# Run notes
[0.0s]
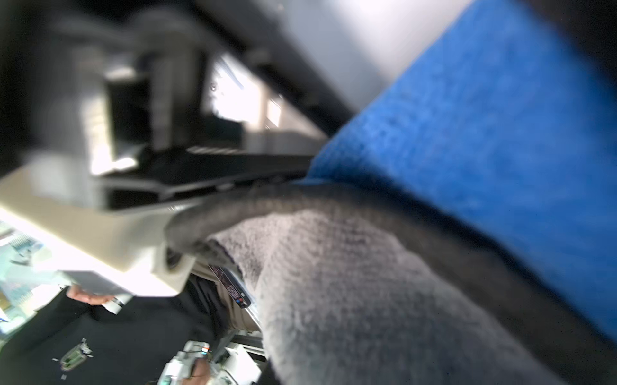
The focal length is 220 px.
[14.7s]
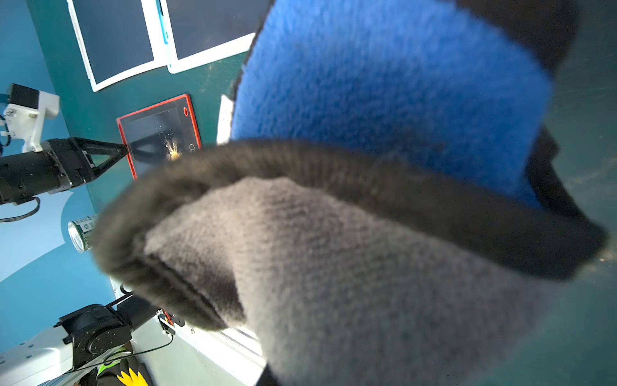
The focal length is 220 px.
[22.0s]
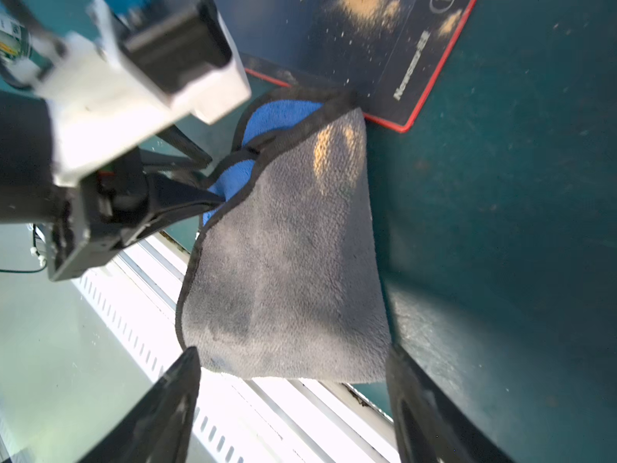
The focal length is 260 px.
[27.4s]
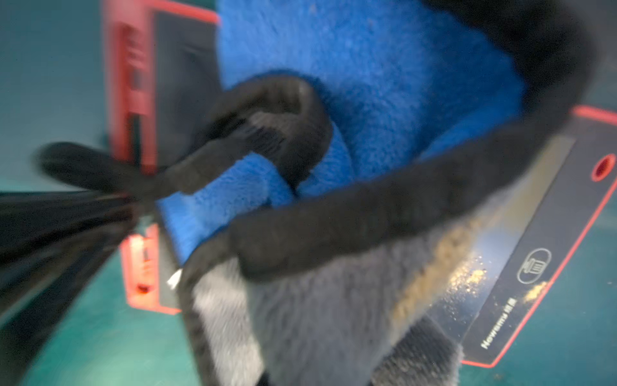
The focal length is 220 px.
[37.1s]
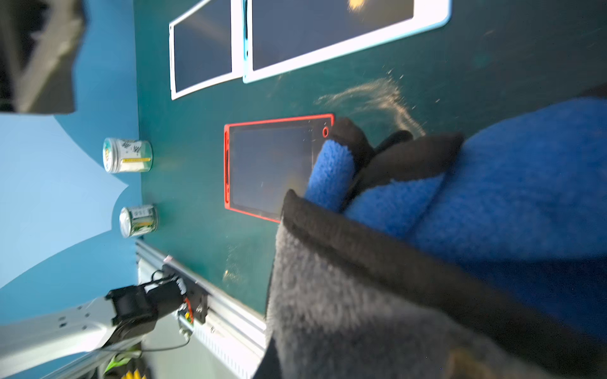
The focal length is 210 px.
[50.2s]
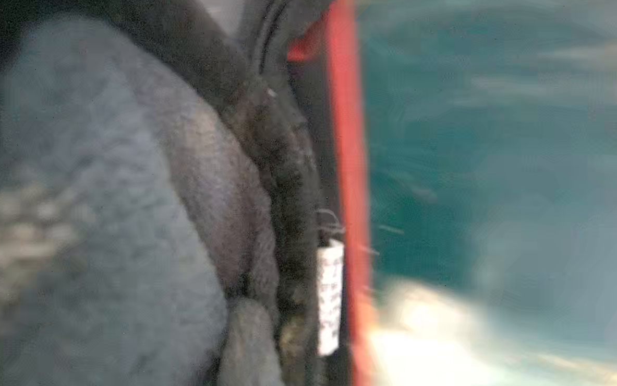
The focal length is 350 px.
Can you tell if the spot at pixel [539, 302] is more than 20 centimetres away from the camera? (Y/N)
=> N
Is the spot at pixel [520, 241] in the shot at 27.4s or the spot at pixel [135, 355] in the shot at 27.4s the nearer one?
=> the spot at pixel [520, 241] in the shot at 27.4s
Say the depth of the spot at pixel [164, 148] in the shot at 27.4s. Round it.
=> ~10 centimetres
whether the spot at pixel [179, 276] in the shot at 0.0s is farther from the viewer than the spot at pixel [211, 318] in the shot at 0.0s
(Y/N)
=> N
